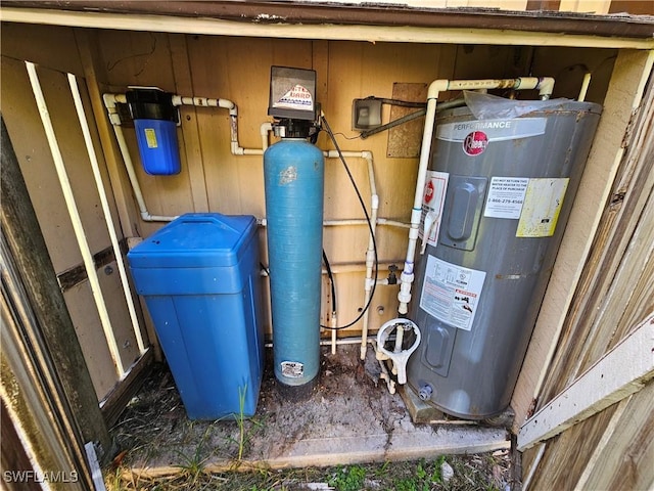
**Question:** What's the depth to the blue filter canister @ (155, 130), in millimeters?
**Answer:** around 1201 mm

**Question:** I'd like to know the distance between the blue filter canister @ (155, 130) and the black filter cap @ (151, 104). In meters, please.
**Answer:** around 0.088 m

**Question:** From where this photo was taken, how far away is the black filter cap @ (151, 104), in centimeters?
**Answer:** around 117.8 cm

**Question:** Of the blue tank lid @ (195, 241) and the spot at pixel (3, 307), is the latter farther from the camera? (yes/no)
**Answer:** no

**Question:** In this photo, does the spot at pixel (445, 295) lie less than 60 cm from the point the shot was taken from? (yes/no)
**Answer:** no

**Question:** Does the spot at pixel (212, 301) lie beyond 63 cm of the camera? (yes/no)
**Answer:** yes

